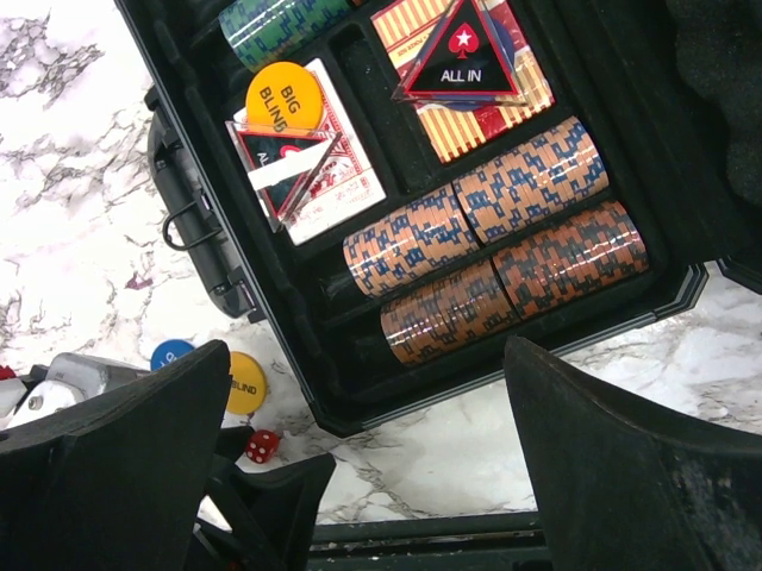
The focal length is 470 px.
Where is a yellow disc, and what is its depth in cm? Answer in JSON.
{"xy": [250, 383], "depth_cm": 33.9}
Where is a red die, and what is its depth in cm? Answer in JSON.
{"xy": [263, 443], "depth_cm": 34.4}
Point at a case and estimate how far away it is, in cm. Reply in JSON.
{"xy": [604, 52], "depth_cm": 20.2}
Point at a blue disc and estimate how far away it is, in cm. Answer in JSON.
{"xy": [170, 347], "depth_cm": 35.6}
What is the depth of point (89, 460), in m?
0.078
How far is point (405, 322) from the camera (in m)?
0.255
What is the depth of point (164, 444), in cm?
10.3
